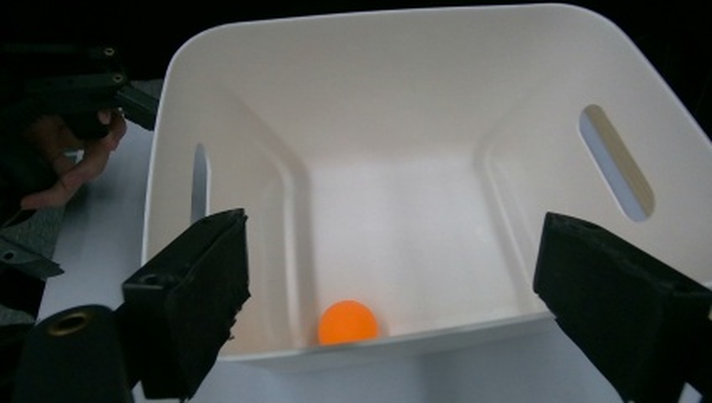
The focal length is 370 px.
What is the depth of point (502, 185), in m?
0.328
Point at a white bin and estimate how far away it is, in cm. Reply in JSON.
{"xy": [382, 125], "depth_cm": 30.0}
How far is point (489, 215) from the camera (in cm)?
31.7
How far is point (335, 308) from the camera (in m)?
0.258
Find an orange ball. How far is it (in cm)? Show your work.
Pixel: (346, 323)
Opposite edges: (320, 324), (375, 318)
Size in the image = √((375 - 320)² + (324 - 318)²) = 55 px
True size ≈ 3.9 cm
Depth = focal length × true size / size in the image = 370 × 3.9 / 55 = 26.2 cm
